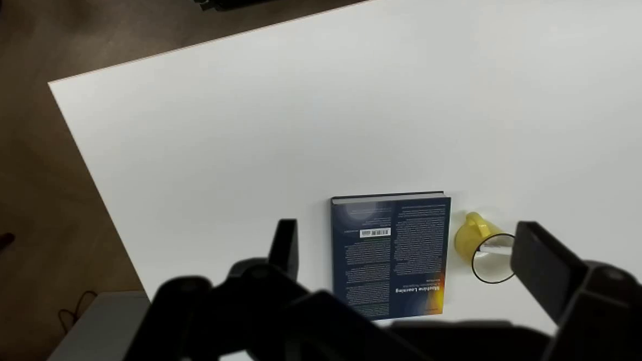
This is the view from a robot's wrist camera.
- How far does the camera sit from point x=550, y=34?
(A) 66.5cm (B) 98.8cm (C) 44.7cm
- (A) 66.5cm
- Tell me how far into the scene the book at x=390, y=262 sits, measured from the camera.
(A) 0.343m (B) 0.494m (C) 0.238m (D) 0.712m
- (D) 0.712m
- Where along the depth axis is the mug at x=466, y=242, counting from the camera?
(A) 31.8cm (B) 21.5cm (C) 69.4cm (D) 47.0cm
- (C) 69.4cm
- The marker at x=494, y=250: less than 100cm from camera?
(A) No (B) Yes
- (B) Yes
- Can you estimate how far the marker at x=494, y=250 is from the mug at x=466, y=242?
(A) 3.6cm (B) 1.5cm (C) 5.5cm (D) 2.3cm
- (C) 5.5cm
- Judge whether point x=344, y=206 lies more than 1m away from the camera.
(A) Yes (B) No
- (B) No
